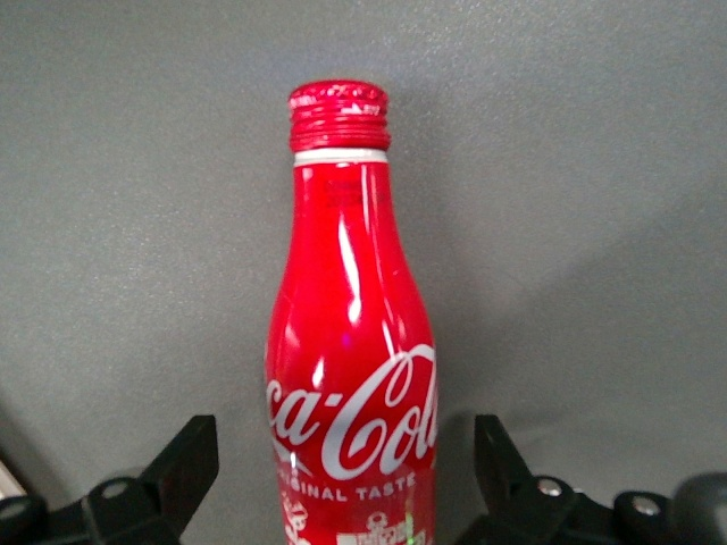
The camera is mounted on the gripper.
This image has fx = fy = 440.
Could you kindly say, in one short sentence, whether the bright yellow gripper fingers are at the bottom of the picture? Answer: The gripper fingers are at the bottom, but they are black rather than bright yellow.
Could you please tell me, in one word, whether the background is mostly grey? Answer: Yes
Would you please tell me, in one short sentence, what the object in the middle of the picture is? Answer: It is a red Coca-Cola bottle.
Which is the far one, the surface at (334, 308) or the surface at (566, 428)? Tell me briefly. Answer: The surface at (566, 428), by depth.
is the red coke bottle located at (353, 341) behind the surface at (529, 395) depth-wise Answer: Nope
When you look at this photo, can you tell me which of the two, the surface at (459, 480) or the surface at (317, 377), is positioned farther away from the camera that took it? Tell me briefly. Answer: The surface at (459, 480).
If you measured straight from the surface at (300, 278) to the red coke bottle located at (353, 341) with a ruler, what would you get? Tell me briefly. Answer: Close to 0.9 inches.
